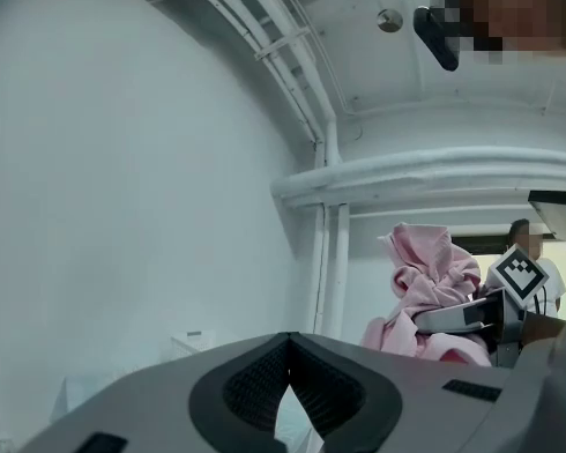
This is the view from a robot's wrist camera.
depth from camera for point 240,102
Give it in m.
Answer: 1.099
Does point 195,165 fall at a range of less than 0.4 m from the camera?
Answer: no
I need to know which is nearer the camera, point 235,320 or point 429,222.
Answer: point 235,320
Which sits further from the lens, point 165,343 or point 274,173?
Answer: point 274,173
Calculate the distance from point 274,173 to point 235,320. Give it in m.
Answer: 1.100
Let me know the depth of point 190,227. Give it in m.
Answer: 0.771
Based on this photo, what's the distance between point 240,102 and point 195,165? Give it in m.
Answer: 0.648
